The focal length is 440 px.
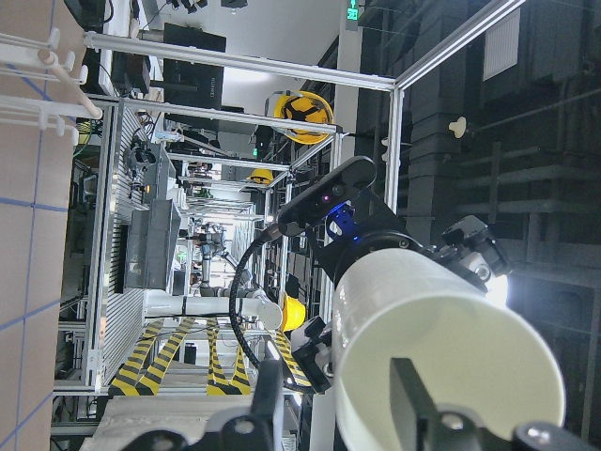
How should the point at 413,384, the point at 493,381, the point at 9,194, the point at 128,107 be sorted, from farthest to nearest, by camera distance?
the point at 128,107 > the point at 9,194 > the point at 493,381 > the point at 413,384

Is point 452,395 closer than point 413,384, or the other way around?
point 413,384

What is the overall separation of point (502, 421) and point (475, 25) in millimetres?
1084

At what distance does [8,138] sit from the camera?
2.644ft

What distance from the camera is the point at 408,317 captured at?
181 millimetres

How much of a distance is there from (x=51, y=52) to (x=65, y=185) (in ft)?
2.384

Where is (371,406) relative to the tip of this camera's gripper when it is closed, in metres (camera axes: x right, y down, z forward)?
(0.015, 0.014, 0.013)

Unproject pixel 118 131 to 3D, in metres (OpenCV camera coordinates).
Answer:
(-0.753, -0.393, 1.780)

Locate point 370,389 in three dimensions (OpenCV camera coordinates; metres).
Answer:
(0.028, 0.067, 0.179)

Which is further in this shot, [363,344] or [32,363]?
[32,363]

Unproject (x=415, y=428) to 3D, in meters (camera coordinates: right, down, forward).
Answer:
(0.032, 0.057, 0.122)

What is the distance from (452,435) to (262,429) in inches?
1.86

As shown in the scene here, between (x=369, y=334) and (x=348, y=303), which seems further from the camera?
(x=348, y=303)

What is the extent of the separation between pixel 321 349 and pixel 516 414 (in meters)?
0.104

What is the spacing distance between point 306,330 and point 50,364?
43.37 inches

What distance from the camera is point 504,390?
16.7cm

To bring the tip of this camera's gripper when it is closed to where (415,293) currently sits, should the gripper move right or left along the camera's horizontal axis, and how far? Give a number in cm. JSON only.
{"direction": "right", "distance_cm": 2.4}

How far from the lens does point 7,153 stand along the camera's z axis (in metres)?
0.802

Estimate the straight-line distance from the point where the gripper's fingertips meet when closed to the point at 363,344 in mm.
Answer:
28

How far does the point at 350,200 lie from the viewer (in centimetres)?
32.9

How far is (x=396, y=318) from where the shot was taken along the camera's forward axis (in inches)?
7.36

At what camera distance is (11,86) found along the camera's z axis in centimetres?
79.3

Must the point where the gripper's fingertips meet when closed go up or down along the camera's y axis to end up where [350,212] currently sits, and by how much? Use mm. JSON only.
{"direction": "up", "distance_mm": 69}

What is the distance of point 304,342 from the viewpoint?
0.849 ft

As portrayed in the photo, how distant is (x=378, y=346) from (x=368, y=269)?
0.109 feet

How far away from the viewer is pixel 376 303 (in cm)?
15.1

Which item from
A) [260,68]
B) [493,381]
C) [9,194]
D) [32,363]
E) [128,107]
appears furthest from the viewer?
[128,107]
